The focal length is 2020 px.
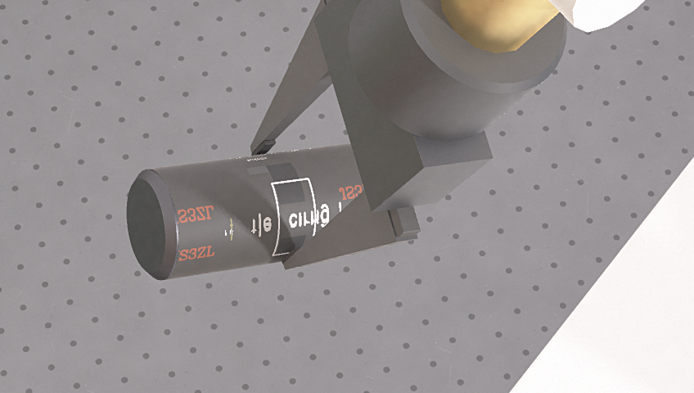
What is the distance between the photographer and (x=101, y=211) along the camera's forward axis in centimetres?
216.5

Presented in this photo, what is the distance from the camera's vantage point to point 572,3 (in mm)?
713

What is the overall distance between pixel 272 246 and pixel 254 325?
3.751ft

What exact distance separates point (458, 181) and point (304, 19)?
1460 mm

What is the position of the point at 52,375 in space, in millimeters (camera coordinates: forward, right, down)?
(2065, -301, 183)

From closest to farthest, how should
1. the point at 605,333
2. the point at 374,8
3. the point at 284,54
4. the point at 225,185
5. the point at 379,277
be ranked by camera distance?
the point at 374,8 → the point at 225,185 → the point at 605,333 → the point at 379,277 → the point at 284,54

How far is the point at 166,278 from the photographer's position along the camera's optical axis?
95.0 centimetres

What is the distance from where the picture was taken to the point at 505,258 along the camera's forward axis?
7.032ft

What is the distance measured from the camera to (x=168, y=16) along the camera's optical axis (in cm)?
229.7

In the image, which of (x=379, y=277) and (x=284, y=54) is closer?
(x=379, y=277)

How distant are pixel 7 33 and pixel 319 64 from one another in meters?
1.424

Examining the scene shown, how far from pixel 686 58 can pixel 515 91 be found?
152.9 cm

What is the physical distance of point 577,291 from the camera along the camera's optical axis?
2.124 m

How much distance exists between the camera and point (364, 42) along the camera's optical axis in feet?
2.654

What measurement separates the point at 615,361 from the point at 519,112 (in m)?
0.933

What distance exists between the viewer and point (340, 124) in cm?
222.6

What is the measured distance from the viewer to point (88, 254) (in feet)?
7.015

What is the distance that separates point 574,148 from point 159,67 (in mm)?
472

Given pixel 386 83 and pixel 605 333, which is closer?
pixel 386 83

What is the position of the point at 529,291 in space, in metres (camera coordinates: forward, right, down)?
(2.124, 0.192, 0.099)

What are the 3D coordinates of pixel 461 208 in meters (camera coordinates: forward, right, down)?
(2.174, 0.124, 0.013)

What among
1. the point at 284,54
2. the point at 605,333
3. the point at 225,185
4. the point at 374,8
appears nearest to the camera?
the point at 374,8
